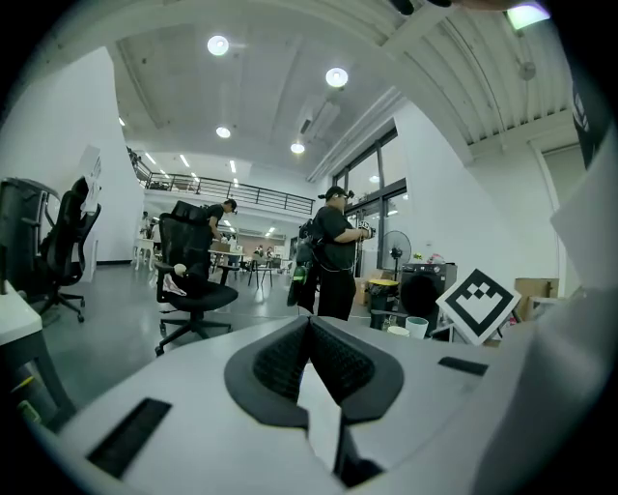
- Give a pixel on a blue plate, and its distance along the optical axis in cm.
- I'd need a view that shows the blue plate, and this one doesn't.
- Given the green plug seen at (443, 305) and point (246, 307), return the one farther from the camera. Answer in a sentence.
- The camera can't see the green plug from here.
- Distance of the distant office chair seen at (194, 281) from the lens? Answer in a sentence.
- From the look of it, the distant office chair seen at (194, 281) is 87 cm from the camera.
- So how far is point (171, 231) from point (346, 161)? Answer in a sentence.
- Going straight from point (171, 231) to point (346, 161) covers 577 cm.
